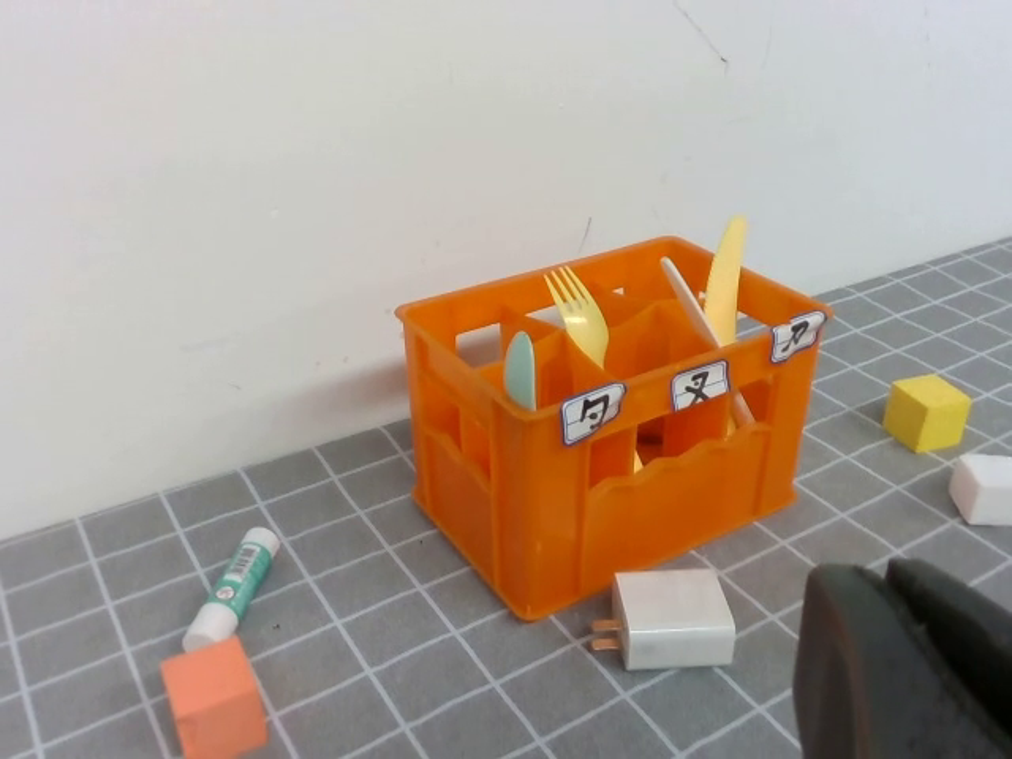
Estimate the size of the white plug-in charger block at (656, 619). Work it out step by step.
Real span ~ 6.7 cm
Endpoints: (595, 623), (731, 616)
Apparent span = sqrt((731 - 595)**2 + (623 - 616)**2) = 136 px
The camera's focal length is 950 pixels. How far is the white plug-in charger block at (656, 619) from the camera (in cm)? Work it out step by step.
Distance = focal length * real span / apparent span = 950 * 6.7 / 136 = 46.8 cm
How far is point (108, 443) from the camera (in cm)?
59.4
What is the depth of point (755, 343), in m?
0.505
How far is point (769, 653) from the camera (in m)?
0.490
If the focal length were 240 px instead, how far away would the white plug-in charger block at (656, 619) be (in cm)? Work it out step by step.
Distance = focal length * real span / apparent span = 240 * 6.7 / 136 = 11.8 cm
